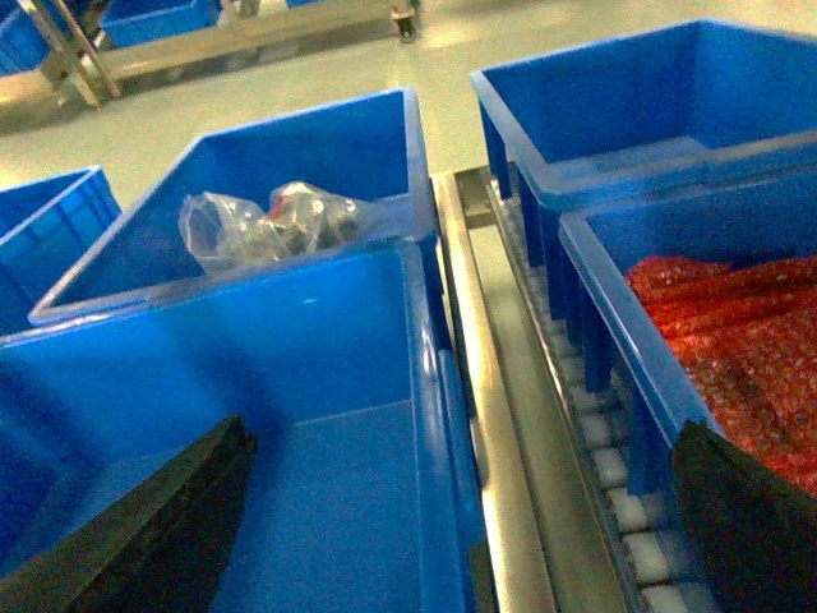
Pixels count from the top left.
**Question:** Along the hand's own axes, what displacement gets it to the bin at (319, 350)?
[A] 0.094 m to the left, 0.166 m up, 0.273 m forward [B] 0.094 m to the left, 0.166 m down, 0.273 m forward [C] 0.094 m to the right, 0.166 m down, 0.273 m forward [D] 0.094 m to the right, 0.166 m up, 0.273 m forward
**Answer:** B

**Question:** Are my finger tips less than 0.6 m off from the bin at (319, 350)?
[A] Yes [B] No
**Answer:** A

